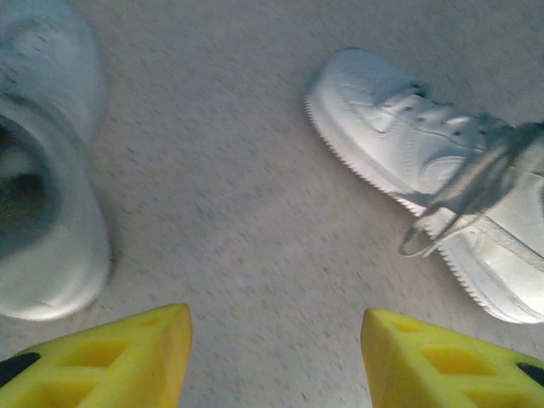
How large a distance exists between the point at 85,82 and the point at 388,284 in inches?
11.87

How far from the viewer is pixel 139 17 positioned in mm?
352

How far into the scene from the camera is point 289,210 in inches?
11.67

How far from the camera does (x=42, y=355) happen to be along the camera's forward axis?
65 millimetres

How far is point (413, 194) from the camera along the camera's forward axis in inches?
10.19

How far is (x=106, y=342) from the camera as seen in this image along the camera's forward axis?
72mm

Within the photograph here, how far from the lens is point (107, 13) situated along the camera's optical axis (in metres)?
0.348

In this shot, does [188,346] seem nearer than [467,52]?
Yes

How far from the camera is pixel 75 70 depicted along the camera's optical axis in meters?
0.251

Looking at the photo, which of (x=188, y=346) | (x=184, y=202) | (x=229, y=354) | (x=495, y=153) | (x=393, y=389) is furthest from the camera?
(x=184, y=202)

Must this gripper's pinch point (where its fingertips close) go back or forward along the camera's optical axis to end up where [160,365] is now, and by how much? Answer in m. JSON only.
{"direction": "back", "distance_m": 0.020}

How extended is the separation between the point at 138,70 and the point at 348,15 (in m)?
0.258

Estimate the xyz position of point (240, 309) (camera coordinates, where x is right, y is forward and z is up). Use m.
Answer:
(-0.024, 0.259, -0.083)

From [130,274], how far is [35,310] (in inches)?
2.64

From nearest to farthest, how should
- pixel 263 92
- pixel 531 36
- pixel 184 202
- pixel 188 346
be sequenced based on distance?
pixel 188 346
pixel 184 202
pixel 263 92
pixel 531 36

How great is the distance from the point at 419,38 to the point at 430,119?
0.231 meters

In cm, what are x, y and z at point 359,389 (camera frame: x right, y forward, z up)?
(6.7, 25.0, -14.2)

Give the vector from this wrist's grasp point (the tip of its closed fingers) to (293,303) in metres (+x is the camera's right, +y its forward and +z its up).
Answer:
(0.016, 0.174, -0.046)

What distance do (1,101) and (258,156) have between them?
0.190 metres

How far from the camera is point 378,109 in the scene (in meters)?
0.260

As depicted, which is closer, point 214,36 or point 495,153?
point 495,153

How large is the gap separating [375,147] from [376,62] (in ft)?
0.264

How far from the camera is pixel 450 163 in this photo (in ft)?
0.753

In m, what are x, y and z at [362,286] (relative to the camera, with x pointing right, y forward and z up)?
(0.077, 0.280, -0.071)

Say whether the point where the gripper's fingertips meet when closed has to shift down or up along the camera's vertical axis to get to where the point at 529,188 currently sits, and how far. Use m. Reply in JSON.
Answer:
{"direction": "up", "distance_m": 0.044}

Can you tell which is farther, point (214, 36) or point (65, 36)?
point (214, 36)

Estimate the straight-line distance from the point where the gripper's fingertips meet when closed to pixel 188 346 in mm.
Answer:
26
